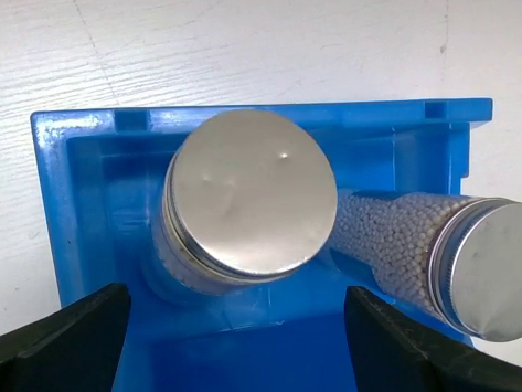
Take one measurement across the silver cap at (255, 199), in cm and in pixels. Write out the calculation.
Real size ≈ 4.9 cm
Edges: (191, 135), (312, 256)
Apparent size = √((312 − 191)² + (256 − 135)²) = 171 px
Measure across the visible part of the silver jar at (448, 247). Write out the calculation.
Real size ≈ 5.1 cm
Edges: (433, 315), (461, 196)
Apparent size = √((461 − 433)² + (315 − 196)²) = 122 px
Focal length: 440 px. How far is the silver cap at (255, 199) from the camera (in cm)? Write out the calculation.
Distance = focal length × real size / apparent size = 440 × 4.9 / 171 = 12.6 cm
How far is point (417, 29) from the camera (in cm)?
30.9
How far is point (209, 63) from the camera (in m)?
0.277
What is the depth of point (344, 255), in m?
0.251
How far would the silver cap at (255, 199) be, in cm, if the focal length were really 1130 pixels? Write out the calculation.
Distance = focal length × real size / apparent size = 1130 × 4.9 / 171 = 32.4 cm
